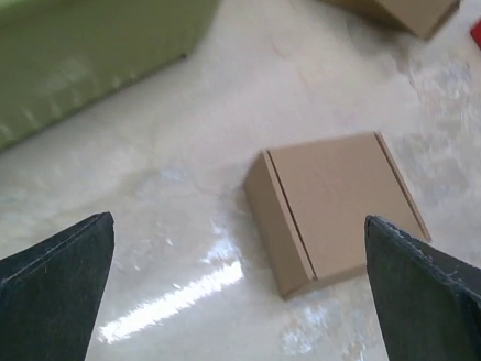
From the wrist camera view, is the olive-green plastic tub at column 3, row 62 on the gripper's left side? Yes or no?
Yes
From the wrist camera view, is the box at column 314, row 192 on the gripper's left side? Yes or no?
No
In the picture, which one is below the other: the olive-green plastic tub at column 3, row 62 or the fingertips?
The fingertips
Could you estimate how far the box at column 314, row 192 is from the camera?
319 mm
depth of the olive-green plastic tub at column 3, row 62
230 mm
